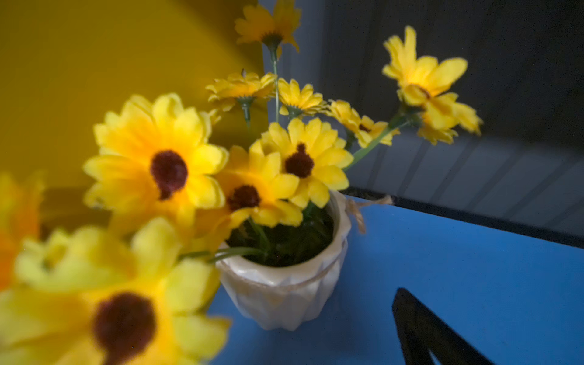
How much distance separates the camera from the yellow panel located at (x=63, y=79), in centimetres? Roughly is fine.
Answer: 6 cm
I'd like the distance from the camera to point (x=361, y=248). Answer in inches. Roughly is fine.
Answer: 8 in
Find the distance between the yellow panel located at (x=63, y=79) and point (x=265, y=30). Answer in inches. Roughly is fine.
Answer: 3 in
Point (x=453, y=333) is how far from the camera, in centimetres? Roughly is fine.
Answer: 7 cm
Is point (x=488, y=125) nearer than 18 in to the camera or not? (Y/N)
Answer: Y
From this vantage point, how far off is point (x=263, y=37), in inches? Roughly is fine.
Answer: 4 in
